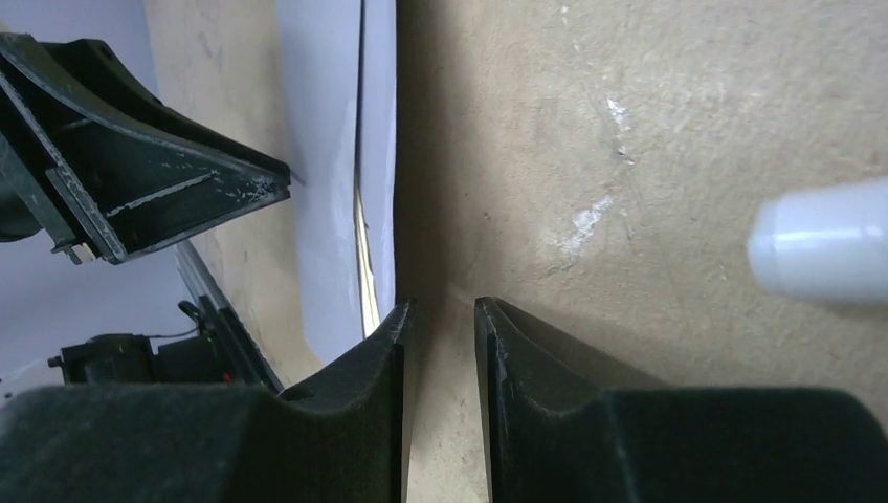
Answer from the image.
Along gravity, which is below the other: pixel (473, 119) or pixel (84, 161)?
pixel (473, 119)
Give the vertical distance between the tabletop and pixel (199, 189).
approximately 0.053m
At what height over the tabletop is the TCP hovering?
approximately 0.015m
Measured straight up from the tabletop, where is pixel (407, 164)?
approximately 0.000m
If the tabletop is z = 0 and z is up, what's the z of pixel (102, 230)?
approximately 0.096m
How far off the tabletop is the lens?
approximately 0.098m
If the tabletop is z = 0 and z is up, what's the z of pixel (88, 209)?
approximately 0.099m
